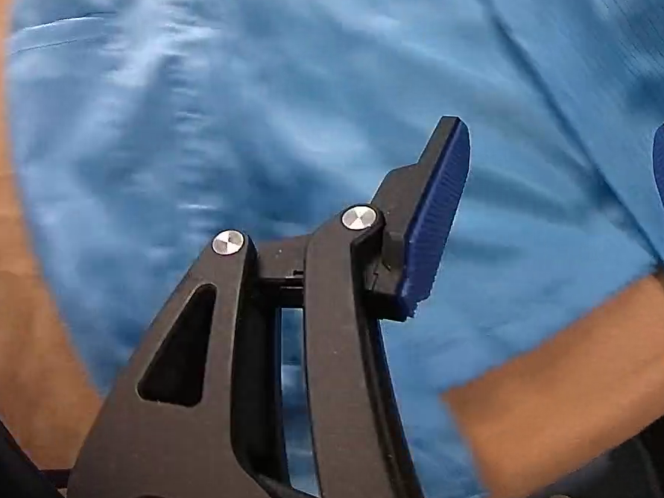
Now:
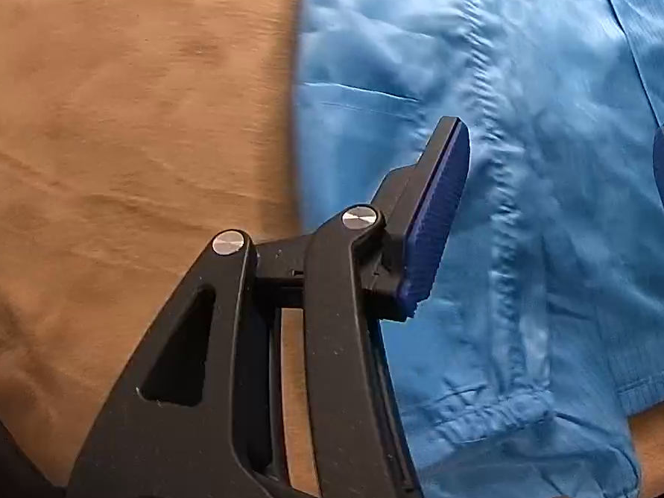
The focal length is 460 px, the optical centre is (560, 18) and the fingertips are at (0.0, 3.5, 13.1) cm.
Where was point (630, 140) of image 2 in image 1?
out of view
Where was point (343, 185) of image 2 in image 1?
[35, 132]
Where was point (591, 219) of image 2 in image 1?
[324, 102]
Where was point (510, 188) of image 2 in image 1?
[194, 86]
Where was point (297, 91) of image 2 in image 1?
[4, 52]
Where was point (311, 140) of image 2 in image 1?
[7, 96]
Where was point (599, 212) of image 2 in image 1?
[331, 91]
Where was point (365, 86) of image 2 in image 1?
[55, 19]
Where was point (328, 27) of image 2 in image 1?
out of view
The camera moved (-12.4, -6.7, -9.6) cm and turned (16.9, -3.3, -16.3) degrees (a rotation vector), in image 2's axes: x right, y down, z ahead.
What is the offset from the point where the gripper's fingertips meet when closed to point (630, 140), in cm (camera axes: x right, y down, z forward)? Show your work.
In image 1: out of view, so can't triangulate
Depth: about 33.0 cm
Right of the camera: about 5.2 cm
Down from the camera: about 9.0 cm
Offset = (right, down, depth) - fingertips = (5.2, 9.0, 33.0) - (0.0, 3.5, 13.1) = (5.2, 5.5, 19.9) cm
Between the fingers? no
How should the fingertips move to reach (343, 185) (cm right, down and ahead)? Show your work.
In image 1: (35, 132)
Lens distortion: too large to triangulate
Depth: about 18.6 cm
Right of the camera: about -10.0 cm
Down from the camera: about 7.7 cm
Offset = (right, down, depth) - fingertips = (-10.0, 7.7, 18.6) - (0.0, 3.5, 13.1) = (-10.0, 4.2, 5.5) cm
Between the fingers? no
